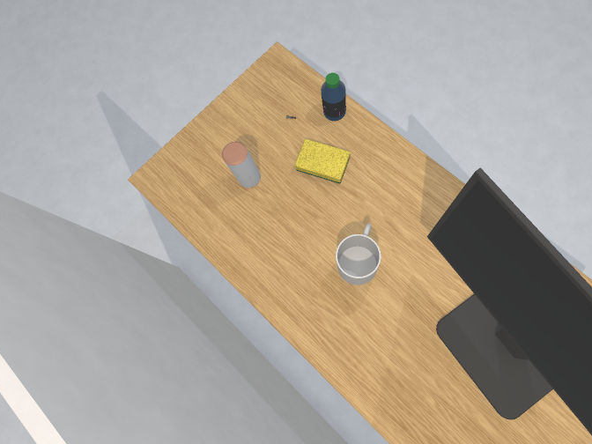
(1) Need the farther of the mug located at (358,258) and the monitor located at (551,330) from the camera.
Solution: As for the mug located at (358,258) and the monitor located at (551,330), the farther away is the mug.
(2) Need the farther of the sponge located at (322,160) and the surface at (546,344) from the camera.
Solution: As for the sponge located at (322,160) and the surface at (546,344), the farther away is the sponge located at (322,160).
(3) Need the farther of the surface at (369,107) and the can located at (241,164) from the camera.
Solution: As for the surface at (369,107) and the can located at (241,164), the farther away is the surface at (369,107).
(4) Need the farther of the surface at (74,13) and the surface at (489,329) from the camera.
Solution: As for the surface at (74,13) and the surface at (489,329), the farther away is the surface at (74,13).
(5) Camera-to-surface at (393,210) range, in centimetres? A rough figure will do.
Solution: The image puts the surface at (393,210) at a depth of 88 cm.
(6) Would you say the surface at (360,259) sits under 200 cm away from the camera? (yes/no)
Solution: Yes.
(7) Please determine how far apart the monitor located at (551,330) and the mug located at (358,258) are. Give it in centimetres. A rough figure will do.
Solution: distance from the monitor located at (551,330) to the mug located at (358,258) is roughly 40 cm
